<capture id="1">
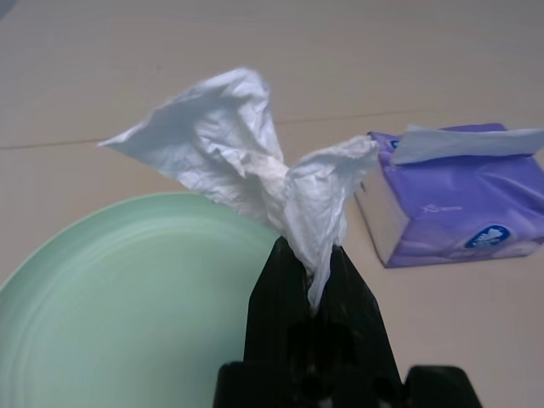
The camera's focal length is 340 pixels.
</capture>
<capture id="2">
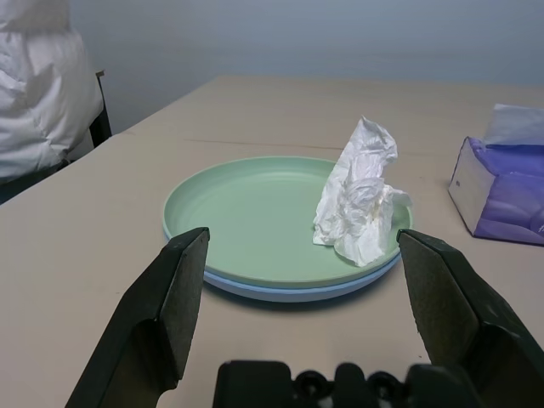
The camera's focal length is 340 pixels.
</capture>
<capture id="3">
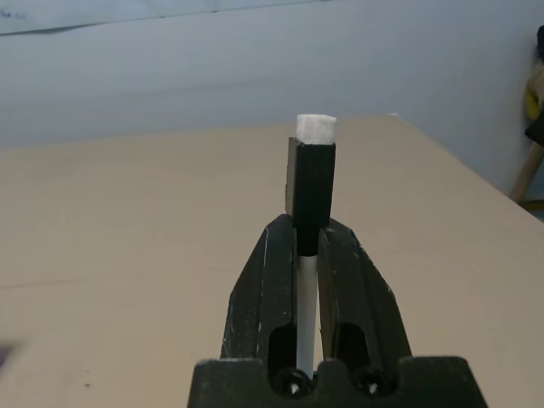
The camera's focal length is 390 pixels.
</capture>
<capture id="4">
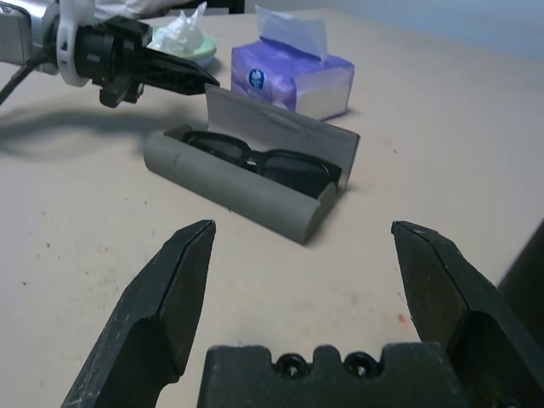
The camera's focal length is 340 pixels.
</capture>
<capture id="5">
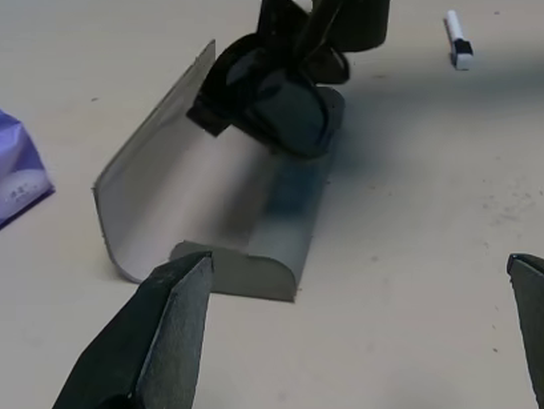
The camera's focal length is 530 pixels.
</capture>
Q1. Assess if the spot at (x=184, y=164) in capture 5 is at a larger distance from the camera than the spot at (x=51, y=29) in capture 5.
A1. No.

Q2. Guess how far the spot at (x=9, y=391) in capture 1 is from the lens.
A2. 17.7 cm.

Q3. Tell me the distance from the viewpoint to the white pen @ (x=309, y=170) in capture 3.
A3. 11.6 cm.

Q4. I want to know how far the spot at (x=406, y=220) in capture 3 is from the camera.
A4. 52.7 cm.

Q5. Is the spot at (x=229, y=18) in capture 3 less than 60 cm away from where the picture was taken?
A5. No.

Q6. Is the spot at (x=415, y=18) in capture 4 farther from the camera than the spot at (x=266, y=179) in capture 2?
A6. Yes.

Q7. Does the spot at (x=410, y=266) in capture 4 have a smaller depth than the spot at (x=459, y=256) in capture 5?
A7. Yes.

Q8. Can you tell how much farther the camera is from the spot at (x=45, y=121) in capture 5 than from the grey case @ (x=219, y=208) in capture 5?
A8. 10.7 cm.

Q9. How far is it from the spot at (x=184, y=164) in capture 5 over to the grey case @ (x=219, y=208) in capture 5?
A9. 3.8 cm.

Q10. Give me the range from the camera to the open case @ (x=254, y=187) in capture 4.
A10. 23.8 cm.

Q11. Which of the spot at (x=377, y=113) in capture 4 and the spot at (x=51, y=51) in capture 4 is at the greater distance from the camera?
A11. The spot at (x=377, y=113) in capture 4.

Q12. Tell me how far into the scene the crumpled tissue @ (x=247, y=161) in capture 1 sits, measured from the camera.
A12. 8.8 cm.

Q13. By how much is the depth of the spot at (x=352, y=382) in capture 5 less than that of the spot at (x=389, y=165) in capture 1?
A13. 5.0 cm.

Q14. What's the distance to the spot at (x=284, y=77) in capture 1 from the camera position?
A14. 46.5 cm.

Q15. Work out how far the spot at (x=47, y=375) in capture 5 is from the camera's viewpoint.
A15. 20.7 cm.

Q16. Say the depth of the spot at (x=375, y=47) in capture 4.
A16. 77.3 cm.

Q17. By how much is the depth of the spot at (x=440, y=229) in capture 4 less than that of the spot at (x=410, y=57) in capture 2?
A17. 73.6 cm.

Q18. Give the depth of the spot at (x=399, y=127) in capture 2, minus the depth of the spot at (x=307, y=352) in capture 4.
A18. 40.6 cm.

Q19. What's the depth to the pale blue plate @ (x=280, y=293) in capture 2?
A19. 19.6 cm.

